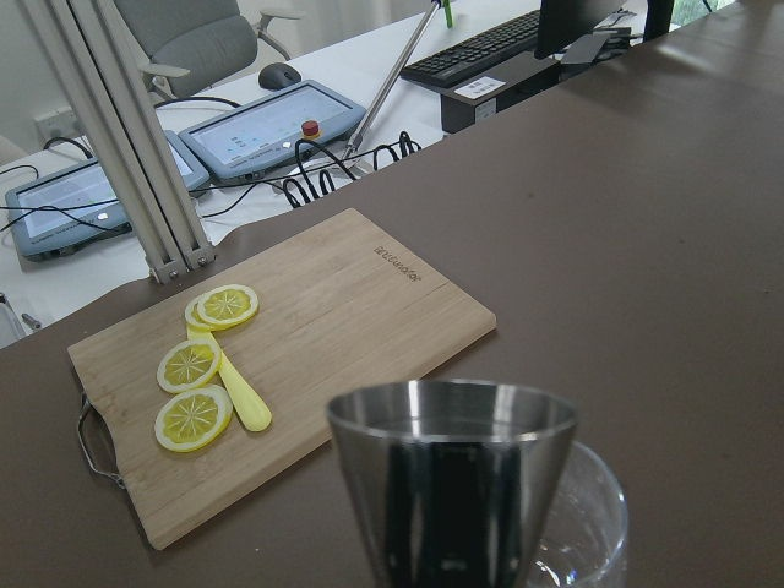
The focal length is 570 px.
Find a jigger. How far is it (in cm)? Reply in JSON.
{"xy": [453, 491], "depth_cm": 17.6}
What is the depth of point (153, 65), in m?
1.777
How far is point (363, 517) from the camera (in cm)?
19.4
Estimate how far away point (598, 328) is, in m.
0.515
